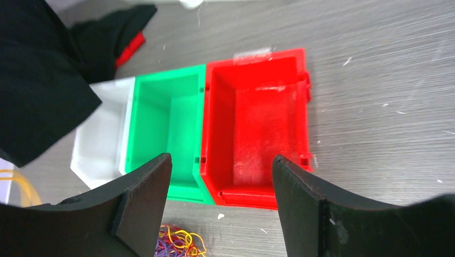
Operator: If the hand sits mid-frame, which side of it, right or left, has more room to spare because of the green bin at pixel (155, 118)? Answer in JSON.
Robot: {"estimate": "right"}
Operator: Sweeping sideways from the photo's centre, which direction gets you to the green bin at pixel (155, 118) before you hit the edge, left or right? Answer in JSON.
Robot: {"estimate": "left"}
